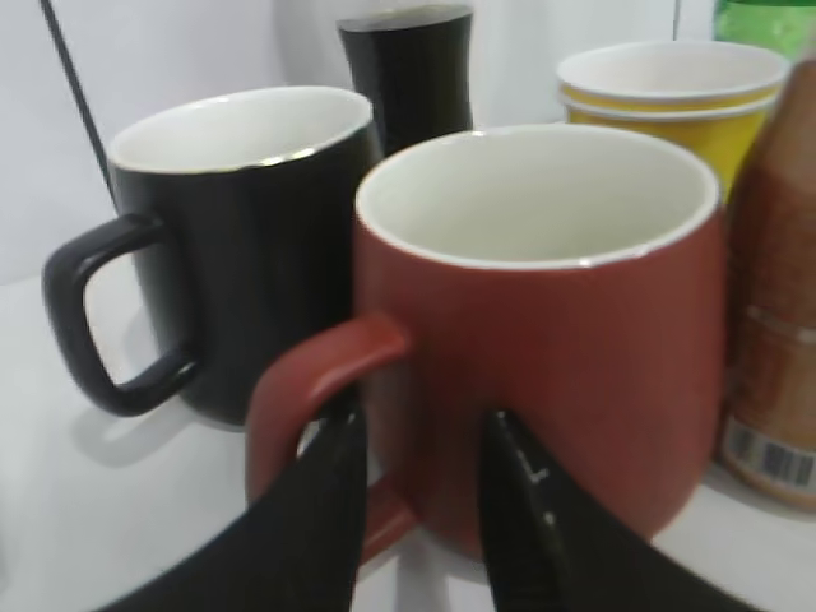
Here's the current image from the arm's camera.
The left/right displacement of the red cup at 548,344 relative to the tool tip is 2.3 centimeters right.
